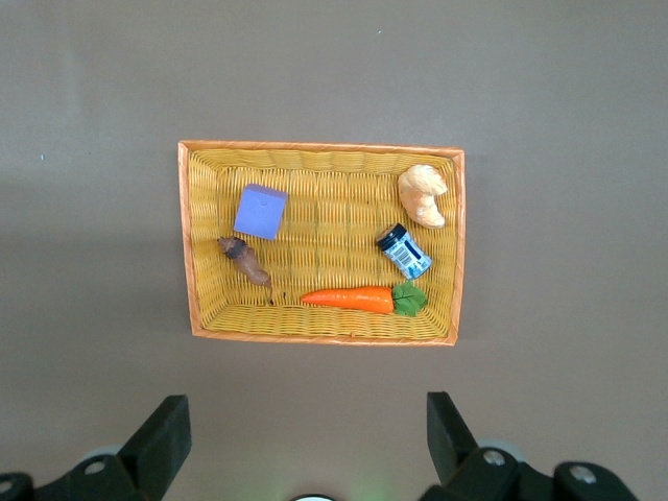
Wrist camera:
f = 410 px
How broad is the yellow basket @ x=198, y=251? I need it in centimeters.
approximately 28.1 centimeters
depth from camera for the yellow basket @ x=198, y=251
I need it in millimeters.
approximately 587 millimeters
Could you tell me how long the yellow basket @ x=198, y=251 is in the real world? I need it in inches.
approximately 15.7 inches
